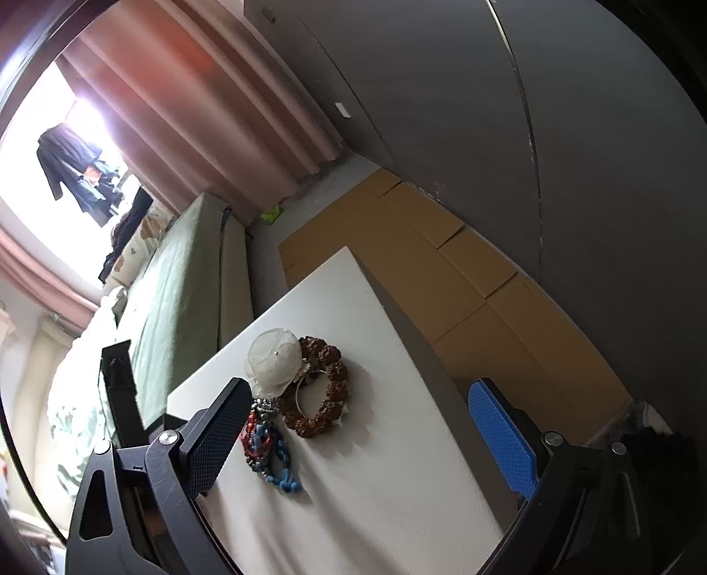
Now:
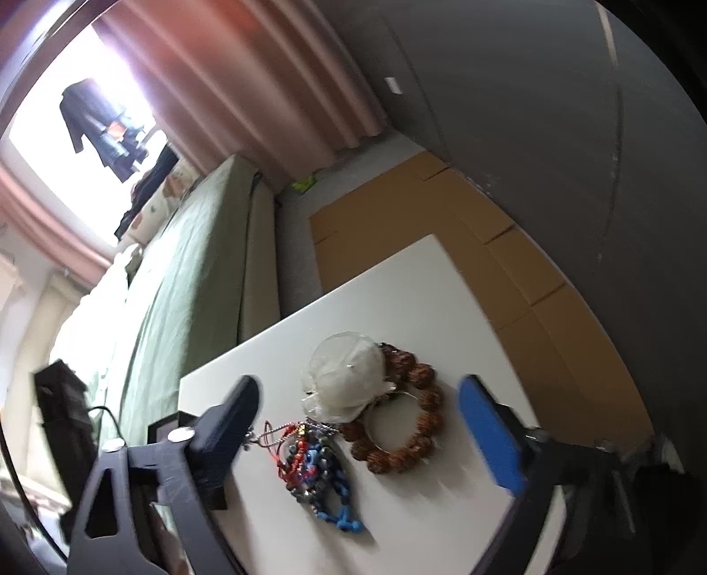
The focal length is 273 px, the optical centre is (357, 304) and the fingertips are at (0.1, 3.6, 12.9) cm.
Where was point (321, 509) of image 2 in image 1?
[269, 473]
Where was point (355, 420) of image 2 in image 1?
[286, 396]
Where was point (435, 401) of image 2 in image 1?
[337, 372]
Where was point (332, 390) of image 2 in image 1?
[265, 374]
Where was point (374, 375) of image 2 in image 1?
[294, 358]
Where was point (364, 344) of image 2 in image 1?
[286, 335]
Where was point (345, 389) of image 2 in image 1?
[275, 371]
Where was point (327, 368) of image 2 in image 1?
[260, 357]
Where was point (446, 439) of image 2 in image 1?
[353, 405]
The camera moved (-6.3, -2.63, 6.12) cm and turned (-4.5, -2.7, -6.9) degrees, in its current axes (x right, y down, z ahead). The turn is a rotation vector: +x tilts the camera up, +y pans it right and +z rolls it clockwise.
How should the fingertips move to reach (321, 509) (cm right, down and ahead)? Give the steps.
In image 1: (269, 473)
Lens distortion: too large to triangulate
Depth: about 17.0 cm
Right of the camera: about -2.9 cm
Down from the camera: about 16.2 cm
Offset = (right, down, depth) - fingertips = (-2.9, 16.2, 17.0) - (0.1, 3.6, 12.9) = (-3.0, 12.6, 4.1) cm
Between the fingers? no
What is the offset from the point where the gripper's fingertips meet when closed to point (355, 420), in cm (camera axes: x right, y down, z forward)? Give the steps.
In image 1: (286, 396)
Lens distortion: too large to triangulate
Depth: about 19.4 cm
Right of the camera: about -0.1 cm
Down from the camera: about 8.8 cm
Offset = (right, down, depth) - fingertips = (-0.1, 8.8, 19.4) - (0.1, 3.6, 12.9) = (-0.2, 5.2, 6.5) cm
Between the fingers? no
